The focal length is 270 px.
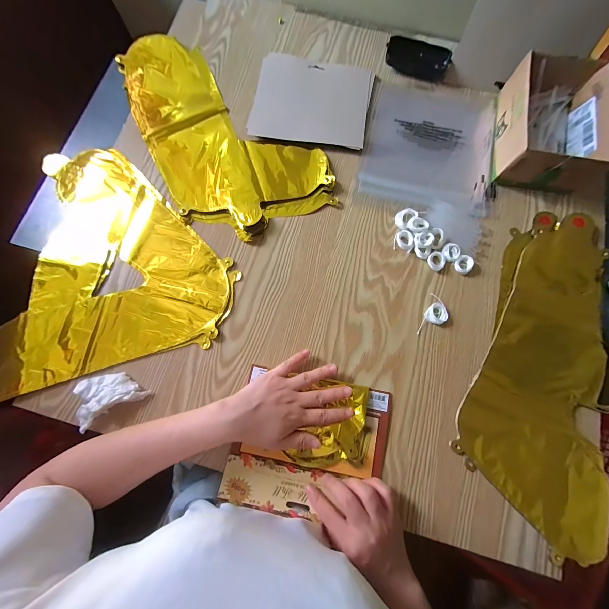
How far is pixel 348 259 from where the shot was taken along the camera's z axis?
0.412m

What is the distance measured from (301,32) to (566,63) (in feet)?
1.481

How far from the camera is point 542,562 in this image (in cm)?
32.4

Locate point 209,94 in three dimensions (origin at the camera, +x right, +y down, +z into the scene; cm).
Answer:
(-16.9, -37.6, 48.3)

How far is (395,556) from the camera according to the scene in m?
0.302

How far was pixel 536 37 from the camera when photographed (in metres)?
0.440

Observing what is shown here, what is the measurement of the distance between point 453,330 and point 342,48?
0.558 meters

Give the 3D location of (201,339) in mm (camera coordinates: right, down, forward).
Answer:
(-147, 49, 384)

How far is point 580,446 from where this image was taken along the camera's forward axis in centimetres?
34.6

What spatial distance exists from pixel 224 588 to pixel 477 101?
0.743 metres

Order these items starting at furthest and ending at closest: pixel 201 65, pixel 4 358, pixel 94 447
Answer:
1. pixel 201 65
2. pixel 4 358
3. pixel 94 447

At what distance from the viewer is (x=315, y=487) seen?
0.334 m

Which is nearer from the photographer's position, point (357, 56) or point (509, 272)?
point (509, 272)

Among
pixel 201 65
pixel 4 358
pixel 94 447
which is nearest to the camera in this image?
pixel 94 447

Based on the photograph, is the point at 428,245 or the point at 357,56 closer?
the point at 428,245

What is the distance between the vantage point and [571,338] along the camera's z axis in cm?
36.8

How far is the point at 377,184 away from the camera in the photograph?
0.447 m

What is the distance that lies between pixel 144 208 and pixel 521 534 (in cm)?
68.6

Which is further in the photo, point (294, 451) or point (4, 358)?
point (4, 358)

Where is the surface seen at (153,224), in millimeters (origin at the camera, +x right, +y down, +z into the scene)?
(-237, -126, 423)

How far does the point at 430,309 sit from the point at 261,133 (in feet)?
1.319

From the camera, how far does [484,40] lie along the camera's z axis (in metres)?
0.452

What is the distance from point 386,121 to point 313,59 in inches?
7.86
